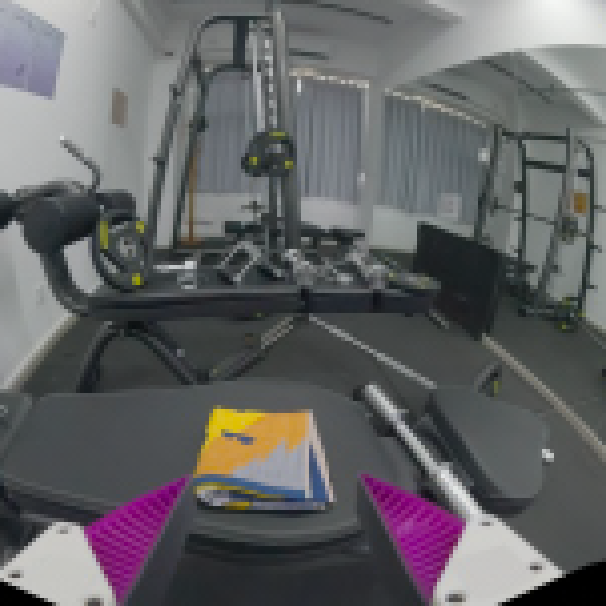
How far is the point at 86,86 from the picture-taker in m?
1.682

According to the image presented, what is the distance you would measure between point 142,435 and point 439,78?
5753mm

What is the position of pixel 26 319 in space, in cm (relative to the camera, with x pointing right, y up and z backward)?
(-142.3, -3.2, -139.9)

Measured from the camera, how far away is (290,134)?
7.375 ft

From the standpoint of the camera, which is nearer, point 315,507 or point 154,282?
point 315,507

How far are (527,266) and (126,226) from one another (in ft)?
15.723

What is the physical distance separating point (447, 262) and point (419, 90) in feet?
11.104

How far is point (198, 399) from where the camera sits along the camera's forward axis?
0.620 m

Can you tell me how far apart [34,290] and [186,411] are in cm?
155.4

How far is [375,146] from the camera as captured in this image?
488.3cm

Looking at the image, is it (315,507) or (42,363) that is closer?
(315,507)

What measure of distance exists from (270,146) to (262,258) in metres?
1.288

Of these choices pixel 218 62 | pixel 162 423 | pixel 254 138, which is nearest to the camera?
pixel 162 423

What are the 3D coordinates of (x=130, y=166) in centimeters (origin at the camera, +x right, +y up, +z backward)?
(-176.4, 150.0, -318.6)

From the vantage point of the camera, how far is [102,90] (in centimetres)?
198.2

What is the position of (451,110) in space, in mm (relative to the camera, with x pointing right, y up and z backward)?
(2557, 3361, -4916)

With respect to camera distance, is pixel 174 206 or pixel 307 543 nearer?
pixel 307 543

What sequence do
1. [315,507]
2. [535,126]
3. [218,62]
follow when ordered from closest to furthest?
[315,507]
[218,62]
[535,126]

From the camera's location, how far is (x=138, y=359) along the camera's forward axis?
1760 mm

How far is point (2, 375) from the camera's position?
1.132m

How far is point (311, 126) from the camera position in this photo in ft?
15.376

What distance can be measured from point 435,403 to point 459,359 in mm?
1640

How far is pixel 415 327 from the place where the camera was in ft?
8.586
